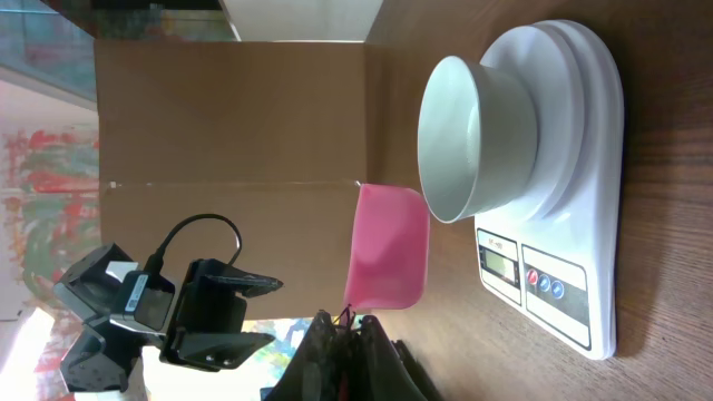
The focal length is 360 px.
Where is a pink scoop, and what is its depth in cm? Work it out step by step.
Pixel: (390, 234)
Opposite edges: (382, 308), (398, 187)
Apparent size = √((398 − 382)² + (308 − 187)²) = 122 px
True size ≈ 3.8 cm
Distance = focal length × true size ÷ apparent size = 360 × 3.8 ÷ 122 = 11.2 cm
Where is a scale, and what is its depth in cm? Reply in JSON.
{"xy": [546, 237], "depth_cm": 25.1}
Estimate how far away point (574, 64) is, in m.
0.21
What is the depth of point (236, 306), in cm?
38.3
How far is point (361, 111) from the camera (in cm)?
108.4
